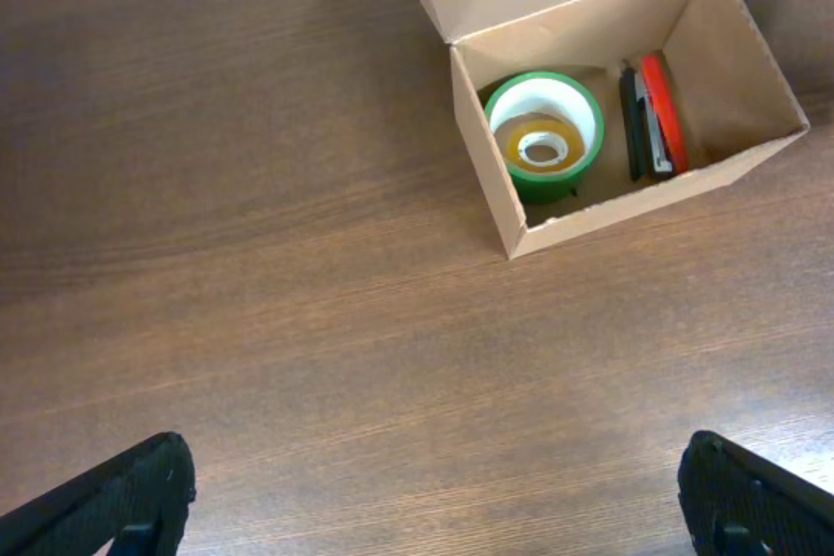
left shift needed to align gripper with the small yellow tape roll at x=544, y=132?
no

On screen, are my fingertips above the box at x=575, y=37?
no

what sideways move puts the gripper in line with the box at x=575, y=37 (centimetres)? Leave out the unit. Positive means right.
10.4

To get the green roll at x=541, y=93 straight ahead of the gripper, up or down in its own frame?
up

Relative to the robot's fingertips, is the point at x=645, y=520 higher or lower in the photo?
lower

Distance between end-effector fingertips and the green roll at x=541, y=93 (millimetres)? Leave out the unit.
350

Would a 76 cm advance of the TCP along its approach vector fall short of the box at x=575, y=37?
no

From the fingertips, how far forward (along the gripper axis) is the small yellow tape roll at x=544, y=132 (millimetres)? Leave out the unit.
351

